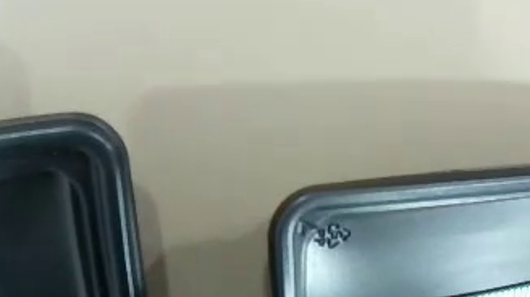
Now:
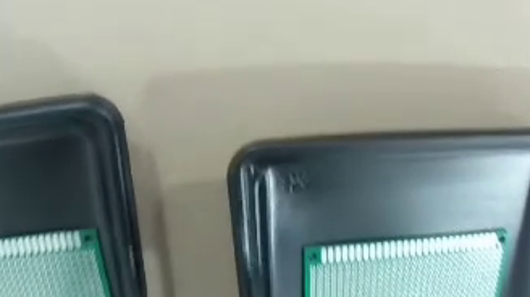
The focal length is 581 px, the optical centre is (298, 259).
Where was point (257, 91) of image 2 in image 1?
[289, 117]
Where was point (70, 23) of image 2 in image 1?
[44, 22]
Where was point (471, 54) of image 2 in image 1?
out of view
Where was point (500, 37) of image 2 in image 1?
out of view
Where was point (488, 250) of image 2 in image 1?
out of view
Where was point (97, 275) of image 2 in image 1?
out of view
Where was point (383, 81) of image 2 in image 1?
[439, 106]
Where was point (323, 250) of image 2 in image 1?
out of view
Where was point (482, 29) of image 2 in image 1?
out of view
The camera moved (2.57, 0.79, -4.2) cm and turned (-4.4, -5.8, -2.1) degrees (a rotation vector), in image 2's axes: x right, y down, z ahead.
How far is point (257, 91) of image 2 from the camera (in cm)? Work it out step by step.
In image 1: (289, 117)
Lens distortion: too large to triangulate
Estimated depth ≈ 17.6 cm
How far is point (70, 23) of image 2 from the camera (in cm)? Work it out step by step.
In image 1: (44, 22)
Lens distortion: too large to triangulate
Estimated depth ≈ 15.5 cm
